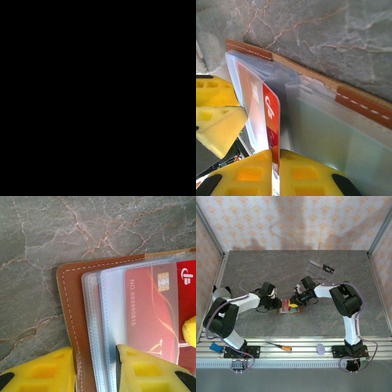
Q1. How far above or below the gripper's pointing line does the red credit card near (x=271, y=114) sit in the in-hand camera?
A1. Up by 3.2 centimeters.

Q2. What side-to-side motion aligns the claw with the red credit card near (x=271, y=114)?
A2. Left by 0.3 centimeters.

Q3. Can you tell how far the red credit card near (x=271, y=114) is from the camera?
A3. 7.6 centimeters.

